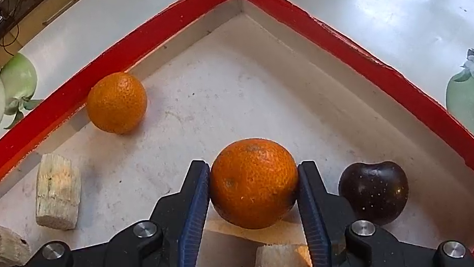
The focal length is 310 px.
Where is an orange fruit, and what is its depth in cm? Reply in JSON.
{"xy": [255, 178], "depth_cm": 10.6}
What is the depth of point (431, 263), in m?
0.064
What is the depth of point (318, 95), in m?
0.160
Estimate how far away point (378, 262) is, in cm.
6.3
